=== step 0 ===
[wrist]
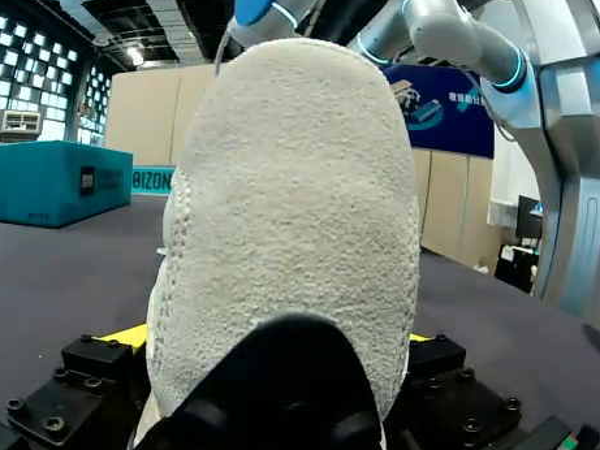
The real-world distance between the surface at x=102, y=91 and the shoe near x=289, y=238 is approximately 8720 mm.
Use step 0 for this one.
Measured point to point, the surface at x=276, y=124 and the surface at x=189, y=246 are 37 mm apart.
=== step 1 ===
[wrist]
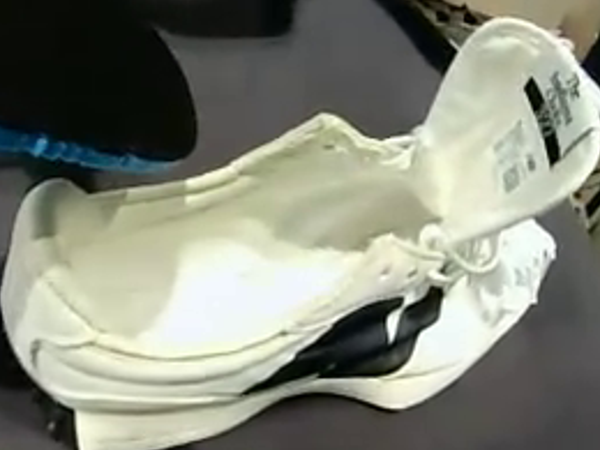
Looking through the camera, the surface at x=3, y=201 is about 254 mm away.
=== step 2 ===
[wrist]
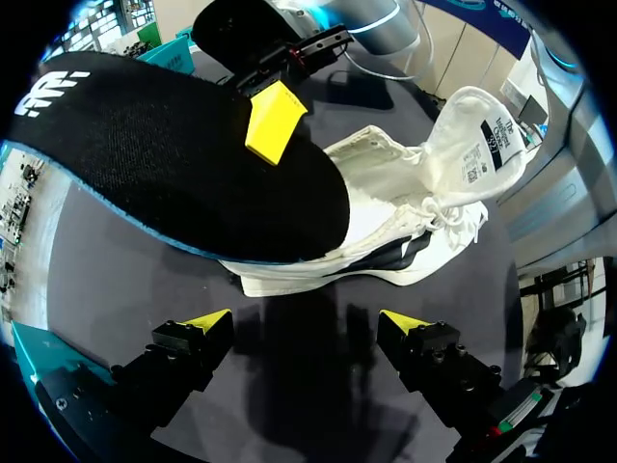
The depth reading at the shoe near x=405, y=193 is 178 mm.
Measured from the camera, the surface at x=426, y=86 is 1550 mm away.
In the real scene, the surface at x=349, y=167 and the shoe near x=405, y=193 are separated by 72 mm, point to point.
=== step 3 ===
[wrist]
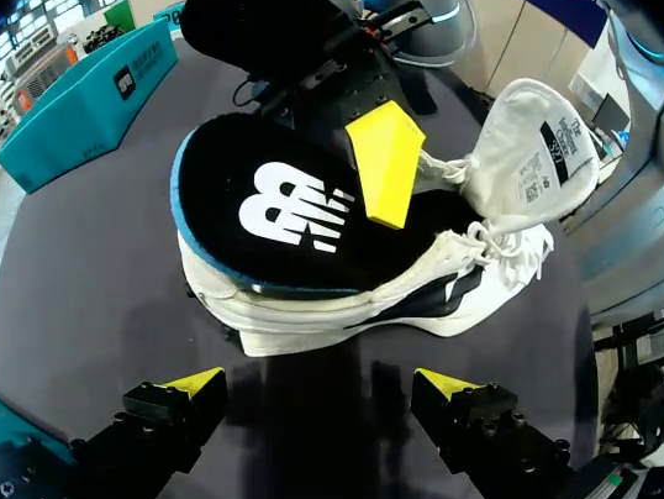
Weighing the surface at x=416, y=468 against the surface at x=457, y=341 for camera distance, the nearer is the surface at x=416, y=468.
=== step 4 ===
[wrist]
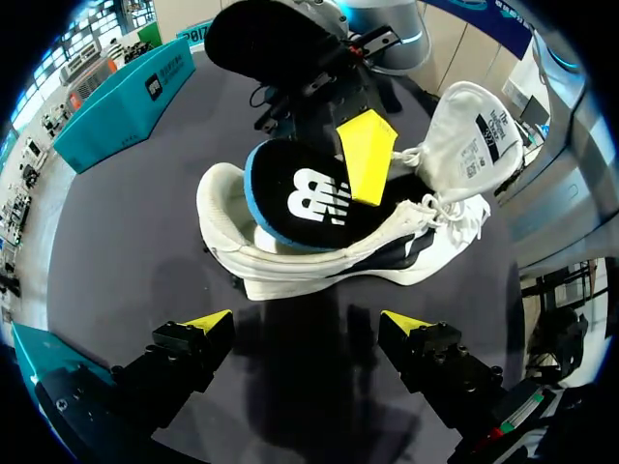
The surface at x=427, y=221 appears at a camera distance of 114 mm.
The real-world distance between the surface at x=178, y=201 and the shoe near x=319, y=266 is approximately 212 mm.
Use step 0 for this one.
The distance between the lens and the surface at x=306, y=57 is 67 mm.
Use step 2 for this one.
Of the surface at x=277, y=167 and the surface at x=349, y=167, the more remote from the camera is the surface at x=349, y=167.
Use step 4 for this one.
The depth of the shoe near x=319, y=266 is 118 mm.
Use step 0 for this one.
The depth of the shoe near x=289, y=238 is 60 mm.
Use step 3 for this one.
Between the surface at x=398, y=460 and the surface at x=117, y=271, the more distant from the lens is the surface at x=117, y=271.
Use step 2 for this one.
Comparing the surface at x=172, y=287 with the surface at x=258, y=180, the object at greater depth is the surface at x=172, y=287.
